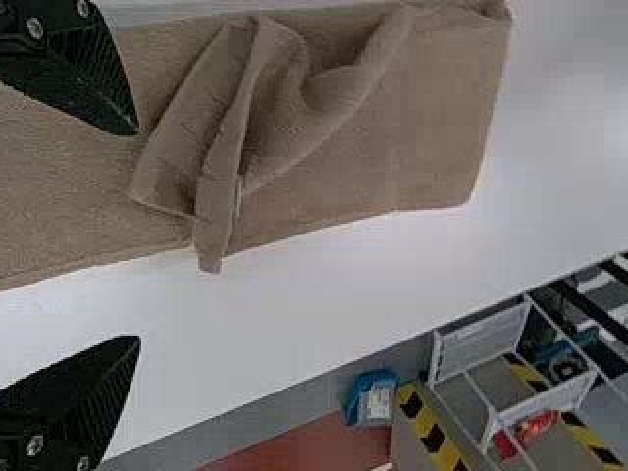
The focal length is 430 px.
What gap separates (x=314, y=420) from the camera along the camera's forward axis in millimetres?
2163

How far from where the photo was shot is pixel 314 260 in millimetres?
418

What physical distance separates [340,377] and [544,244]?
1.633m

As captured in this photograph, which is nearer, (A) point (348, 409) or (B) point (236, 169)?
(B) point (236, 169)

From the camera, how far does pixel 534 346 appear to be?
2.500 metres

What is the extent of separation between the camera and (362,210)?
373 millimetres

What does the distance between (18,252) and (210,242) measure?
0.138m

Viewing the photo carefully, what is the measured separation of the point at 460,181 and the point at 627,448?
7.702 feet

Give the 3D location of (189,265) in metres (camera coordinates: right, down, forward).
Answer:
(-0.108, 0.026, 0.365)

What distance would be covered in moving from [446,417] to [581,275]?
42.00 inches

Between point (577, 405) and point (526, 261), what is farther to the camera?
point (577, 405)

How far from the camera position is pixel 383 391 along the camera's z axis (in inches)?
81.28

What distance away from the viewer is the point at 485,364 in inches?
92.46

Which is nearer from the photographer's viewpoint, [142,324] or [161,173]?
[161,173]

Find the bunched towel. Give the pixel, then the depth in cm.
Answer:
(305, 118), 26.7 cm

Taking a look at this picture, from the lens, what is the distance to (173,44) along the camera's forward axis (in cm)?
25.7

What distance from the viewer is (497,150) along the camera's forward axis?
43.0 cm

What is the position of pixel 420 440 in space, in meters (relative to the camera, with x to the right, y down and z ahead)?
(0.526, 1.011, 2.106)
